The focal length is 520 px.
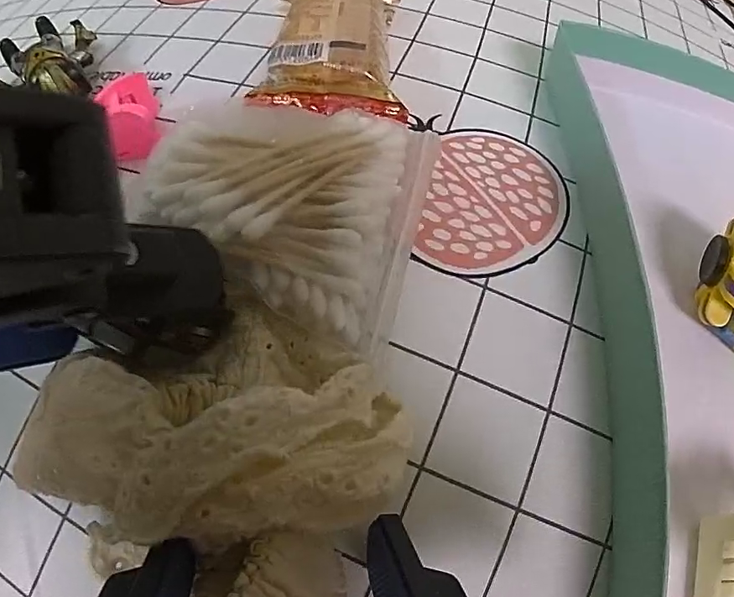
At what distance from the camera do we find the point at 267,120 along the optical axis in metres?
0.149

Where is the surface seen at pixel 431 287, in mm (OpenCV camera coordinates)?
(20, -4, 158)

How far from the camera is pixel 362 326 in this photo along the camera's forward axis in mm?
133

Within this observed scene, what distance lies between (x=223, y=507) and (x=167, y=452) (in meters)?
0.017

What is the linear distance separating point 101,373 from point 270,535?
0.175 ft

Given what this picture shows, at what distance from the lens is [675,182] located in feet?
0.587

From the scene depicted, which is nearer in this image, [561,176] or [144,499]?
[144,499]

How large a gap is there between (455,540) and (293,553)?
47 millimetres

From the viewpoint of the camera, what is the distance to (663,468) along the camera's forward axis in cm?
10.3

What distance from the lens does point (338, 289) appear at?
5.16 inches

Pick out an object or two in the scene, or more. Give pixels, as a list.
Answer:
- cream lace cloth [233, 463]

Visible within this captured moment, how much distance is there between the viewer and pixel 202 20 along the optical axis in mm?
236

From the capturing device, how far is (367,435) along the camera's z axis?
0.112 meters

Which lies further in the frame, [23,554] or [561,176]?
[561,176]

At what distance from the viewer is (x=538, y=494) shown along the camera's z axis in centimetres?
12.9

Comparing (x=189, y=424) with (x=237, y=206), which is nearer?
(x=189, y=424)

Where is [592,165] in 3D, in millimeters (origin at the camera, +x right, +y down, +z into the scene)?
(76, -46, 158)

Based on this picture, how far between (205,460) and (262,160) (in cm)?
8.4
